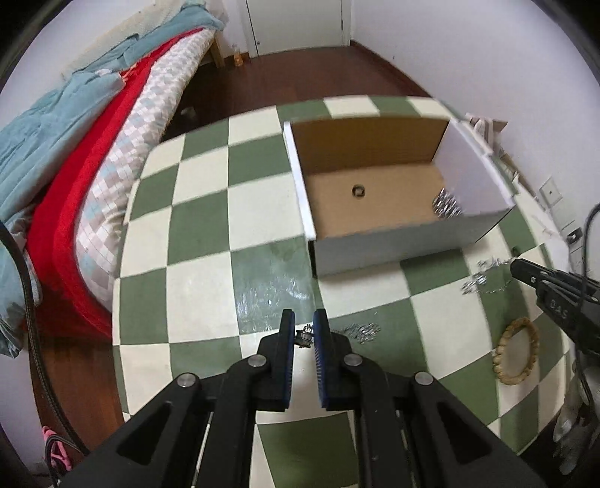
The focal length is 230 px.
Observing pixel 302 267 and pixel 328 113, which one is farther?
pixel 328 113

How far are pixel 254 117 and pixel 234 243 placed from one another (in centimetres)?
21.5

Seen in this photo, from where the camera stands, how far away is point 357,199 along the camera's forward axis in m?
0.23

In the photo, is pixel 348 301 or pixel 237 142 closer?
pixel 348 301

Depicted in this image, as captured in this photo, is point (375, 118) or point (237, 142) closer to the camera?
point (375, 118)

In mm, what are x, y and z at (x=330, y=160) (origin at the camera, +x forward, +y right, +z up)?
(227, 30, 100)

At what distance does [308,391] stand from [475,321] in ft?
0.55

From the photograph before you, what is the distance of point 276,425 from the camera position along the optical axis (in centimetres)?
15.1

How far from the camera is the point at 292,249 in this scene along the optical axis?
0.21 metres

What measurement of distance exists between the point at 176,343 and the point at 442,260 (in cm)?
26.8

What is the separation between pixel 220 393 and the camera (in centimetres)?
5.5

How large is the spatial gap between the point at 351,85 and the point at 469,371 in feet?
4.90

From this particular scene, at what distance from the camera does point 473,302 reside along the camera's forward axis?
0.574ft

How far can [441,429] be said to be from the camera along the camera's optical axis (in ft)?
0.13

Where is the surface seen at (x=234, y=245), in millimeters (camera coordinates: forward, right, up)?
(218, -66, 10)

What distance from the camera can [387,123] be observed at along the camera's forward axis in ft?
0.62

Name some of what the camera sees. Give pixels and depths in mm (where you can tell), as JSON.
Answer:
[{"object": "wooden bead bracelet", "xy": [516, 353]}, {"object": "green-and-cream checked table", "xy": [194, 210], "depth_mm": 239}, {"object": "white cardboard box", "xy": [394, 248], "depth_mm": 166}, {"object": "thin silver chain", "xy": [363, 332]}, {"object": "dark ring", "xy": [358, 190]}]

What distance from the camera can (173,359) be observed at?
17.7 centimetres
